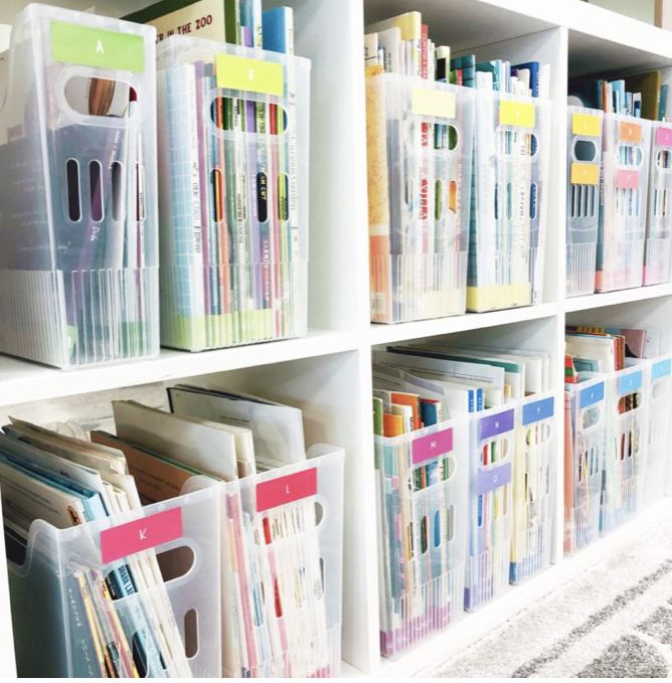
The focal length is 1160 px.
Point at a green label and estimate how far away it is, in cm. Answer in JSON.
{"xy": [97, 47], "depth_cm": 96.7}
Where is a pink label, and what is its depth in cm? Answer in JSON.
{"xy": [141, 534], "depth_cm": 101.0}
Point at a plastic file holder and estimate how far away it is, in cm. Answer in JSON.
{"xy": [232, 193], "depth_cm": 107.9}
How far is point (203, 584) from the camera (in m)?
1.065
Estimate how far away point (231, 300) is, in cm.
109.0
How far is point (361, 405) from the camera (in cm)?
119.9
